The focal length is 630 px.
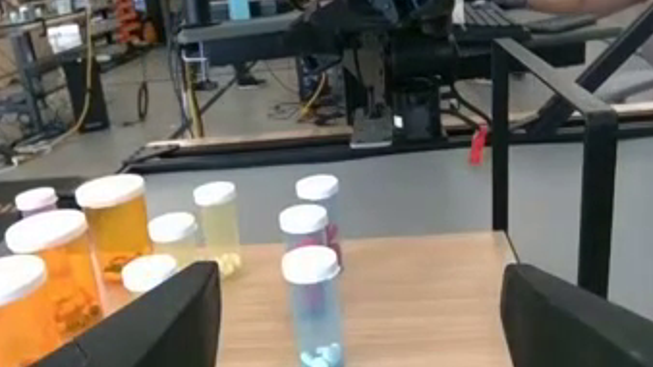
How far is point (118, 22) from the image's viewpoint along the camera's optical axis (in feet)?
12.12

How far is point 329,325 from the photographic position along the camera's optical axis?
0.28 m

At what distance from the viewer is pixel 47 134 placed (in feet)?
10.90

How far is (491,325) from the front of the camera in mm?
297

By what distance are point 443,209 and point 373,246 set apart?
166 mm

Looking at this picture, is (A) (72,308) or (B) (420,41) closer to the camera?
(A) (72,308)

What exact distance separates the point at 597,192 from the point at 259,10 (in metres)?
0.90

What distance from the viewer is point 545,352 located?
0.299 feet

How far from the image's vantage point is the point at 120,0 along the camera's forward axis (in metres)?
3.68

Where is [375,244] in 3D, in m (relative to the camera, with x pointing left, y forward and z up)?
(-0.029, 0.372, -0.036)

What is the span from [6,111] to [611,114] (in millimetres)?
3716

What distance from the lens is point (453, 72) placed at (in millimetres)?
738

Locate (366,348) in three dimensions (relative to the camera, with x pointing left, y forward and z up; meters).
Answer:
(-0.018, 0.287, -0.076)

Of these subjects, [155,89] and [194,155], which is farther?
[155,89]

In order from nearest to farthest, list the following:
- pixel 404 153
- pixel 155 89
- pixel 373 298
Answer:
pixel 373 298 < pixel 404 153 < pixel 155 89

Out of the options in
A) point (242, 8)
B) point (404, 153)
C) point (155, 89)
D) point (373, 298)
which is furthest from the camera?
point (155, 89)

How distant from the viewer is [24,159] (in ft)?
9.66

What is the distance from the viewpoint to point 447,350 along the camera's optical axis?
0.28 m

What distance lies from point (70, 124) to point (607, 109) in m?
3.58

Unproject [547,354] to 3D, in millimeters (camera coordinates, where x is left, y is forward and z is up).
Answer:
(-32, 91, -24)

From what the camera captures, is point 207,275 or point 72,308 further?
point 72,308

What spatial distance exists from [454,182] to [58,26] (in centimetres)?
337.1
